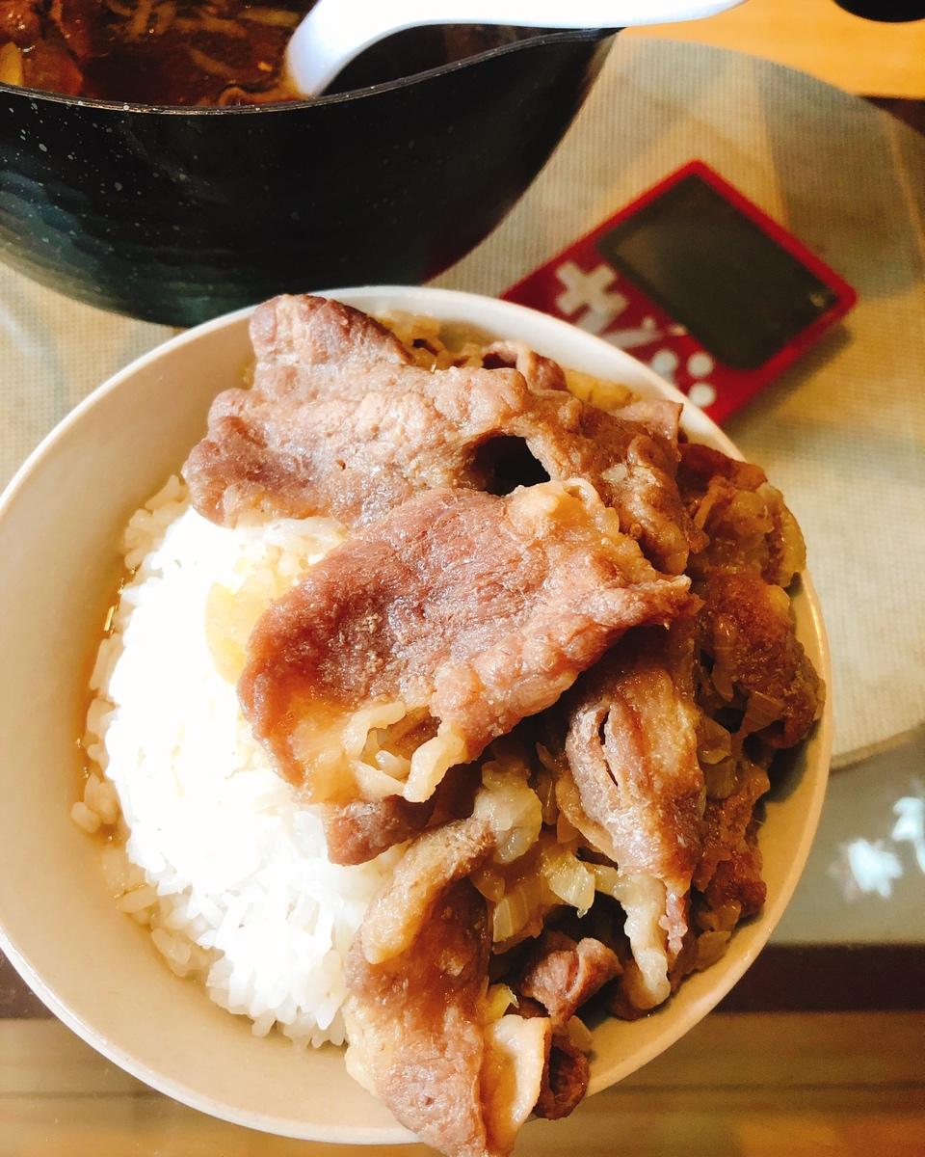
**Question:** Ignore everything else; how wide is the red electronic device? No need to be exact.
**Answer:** 52 mm.

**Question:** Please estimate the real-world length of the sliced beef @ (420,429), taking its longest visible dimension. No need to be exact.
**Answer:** 85 mm.

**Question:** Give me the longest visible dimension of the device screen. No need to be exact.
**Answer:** 50 mm.

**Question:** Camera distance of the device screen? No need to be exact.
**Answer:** 329 mm.

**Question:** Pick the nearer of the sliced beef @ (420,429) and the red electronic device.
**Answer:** The sliced beef.

